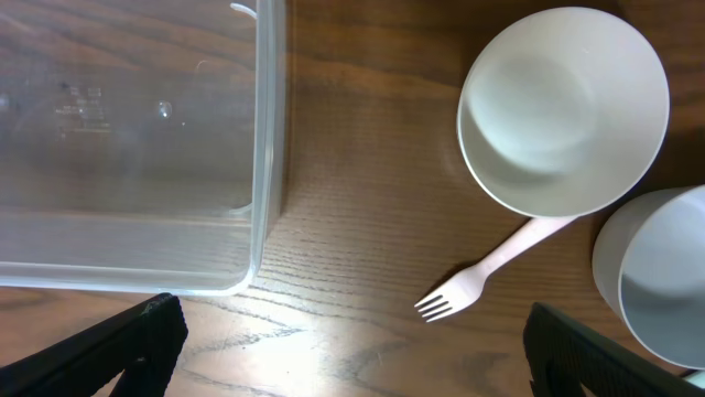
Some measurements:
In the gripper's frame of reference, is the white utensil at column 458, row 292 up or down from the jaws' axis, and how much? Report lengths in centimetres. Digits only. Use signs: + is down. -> 10.1
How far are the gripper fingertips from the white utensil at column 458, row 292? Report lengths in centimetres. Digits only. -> 18.8
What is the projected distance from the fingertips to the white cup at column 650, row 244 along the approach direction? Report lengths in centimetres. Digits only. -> 15.3
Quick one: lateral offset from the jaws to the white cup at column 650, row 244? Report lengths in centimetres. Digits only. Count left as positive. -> -22.1
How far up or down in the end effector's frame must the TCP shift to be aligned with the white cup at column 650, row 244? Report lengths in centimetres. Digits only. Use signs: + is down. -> 6.9
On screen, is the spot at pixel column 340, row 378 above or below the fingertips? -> below
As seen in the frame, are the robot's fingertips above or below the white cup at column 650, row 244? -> below
